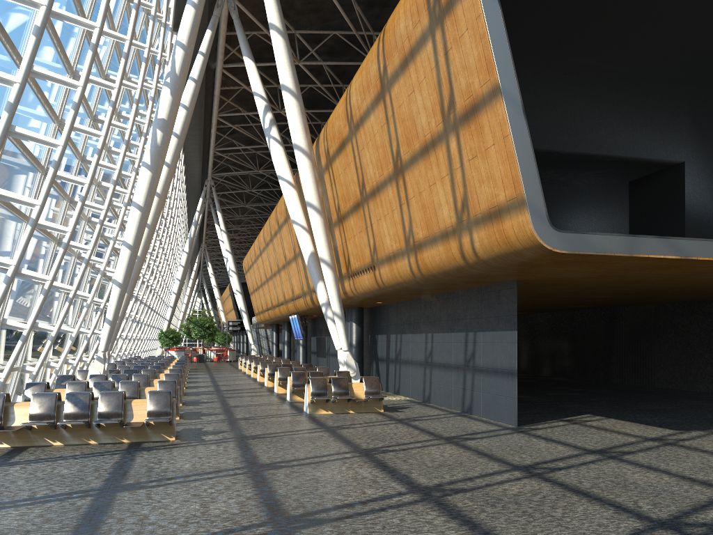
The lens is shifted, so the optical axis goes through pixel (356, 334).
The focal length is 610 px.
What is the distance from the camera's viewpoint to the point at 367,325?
23603 millimetres

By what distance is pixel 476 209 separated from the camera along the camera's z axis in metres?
10.1

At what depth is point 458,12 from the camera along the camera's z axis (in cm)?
913

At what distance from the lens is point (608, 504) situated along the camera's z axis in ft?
21.8

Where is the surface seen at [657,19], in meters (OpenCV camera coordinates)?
(6.27, -6.54, 12.78)

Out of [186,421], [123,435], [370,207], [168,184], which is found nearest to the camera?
[123,435]

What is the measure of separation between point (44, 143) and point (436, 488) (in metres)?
8.87

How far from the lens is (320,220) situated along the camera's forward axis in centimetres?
1859

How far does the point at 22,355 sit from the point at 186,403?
169 inches

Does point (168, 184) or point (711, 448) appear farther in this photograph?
point (168, 184)

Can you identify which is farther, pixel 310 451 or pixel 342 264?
pixel 342 264

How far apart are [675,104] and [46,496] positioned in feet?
56.7

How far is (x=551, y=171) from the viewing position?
57.4 feet

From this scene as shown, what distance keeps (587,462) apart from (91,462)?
725 cm

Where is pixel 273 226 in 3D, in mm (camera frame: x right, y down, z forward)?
(-3992, -5186, 29454)

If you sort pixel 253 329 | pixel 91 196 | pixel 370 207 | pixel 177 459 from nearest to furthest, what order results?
pixel 177 459 < pixel 370 207 < pixel 91 196 < pixel 253 329

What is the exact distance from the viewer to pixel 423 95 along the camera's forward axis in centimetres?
1088

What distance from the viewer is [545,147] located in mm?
15415

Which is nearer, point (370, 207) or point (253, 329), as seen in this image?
point (370, 207)

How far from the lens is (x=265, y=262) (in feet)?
115

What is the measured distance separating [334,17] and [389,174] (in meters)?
20.3

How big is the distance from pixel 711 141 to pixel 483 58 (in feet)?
36.8

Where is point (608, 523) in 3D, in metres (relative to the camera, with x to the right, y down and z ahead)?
(2.45, 1.84, 5.97)
